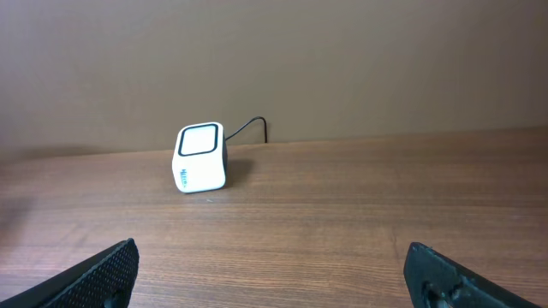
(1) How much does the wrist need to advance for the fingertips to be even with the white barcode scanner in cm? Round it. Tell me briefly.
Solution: Something like 35 cm.
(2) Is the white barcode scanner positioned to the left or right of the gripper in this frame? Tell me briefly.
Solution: Easy: left.
